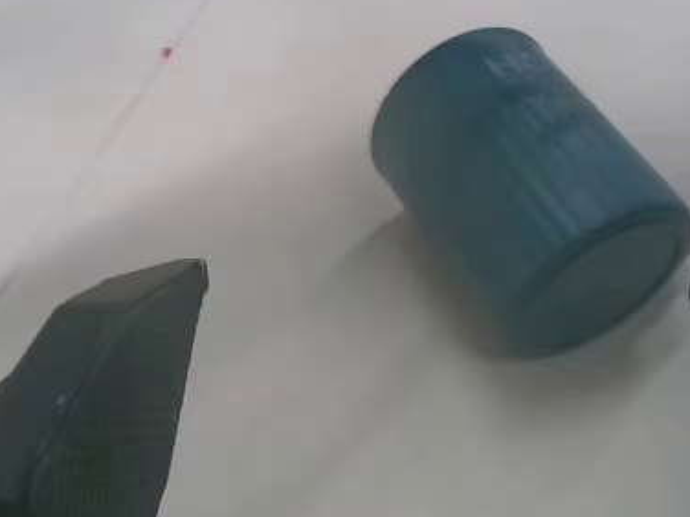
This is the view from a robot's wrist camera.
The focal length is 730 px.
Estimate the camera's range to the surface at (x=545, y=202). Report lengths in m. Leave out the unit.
0.23
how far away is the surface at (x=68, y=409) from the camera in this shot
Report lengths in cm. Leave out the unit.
6
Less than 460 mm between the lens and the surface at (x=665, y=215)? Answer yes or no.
yes
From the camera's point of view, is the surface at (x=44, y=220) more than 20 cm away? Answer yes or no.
yes
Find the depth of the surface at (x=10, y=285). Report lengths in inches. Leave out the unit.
12
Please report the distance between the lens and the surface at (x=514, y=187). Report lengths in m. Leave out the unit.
0.23
